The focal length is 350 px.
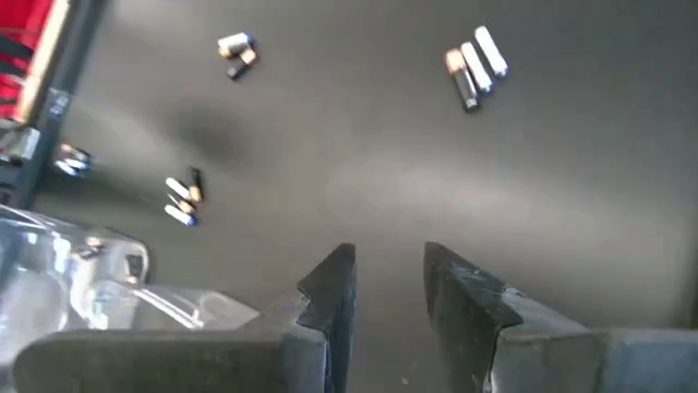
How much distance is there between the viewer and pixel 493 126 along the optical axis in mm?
274

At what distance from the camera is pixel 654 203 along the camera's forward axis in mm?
220

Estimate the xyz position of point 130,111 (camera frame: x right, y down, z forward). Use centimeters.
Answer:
(-32.2, -12.5, 50.9)

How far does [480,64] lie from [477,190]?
0.099 metres

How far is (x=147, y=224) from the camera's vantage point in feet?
1.438

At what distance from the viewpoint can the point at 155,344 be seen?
0.119 ft

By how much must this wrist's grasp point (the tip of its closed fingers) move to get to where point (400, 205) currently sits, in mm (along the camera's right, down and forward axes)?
(28, -13, 186)

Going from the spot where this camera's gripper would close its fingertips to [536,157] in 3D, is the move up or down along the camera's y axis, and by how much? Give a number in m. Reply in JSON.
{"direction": "up", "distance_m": 0.048}

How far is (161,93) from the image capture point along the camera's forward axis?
481 millimetres

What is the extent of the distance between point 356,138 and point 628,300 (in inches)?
9.17

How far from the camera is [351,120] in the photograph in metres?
0.333

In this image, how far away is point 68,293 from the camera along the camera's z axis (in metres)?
0.486

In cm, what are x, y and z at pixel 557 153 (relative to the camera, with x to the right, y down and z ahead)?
(14.5, -3.2, 25.0)

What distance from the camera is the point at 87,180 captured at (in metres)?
0.523

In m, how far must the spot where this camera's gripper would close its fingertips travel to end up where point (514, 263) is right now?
0.175

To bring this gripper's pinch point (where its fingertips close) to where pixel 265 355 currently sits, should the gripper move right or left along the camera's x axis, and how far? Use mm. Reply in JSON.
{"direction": "left", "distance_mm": 20}

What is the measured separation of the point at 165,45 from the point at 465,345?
57.5 centimetres

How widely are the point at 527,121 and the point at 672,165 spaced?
90 mm

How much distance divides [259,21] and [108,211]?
325mm

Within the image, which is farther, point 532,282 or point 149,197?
point 149,197

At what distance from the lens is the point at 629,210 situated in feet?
0.739

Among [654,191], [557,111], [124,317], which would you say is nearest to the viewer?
[654,191]

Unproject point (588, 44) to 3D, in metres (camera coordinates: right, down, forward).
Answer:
(0.170, -0.112, 0.255)

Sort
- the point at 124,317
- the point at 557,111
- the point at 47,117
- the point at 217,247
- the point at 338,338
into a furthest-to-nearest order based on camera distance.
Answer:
the point at 47,117 → the point at 124,317 → the point at 217,247 → the point at 557,111 → the point at 338,338

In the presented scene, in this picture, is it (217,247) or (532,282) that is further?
(217,247)

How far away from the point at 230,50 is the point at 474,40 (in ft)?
0.923

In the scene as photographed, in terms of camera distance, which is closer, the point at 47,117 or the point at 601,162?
the point at 601,162
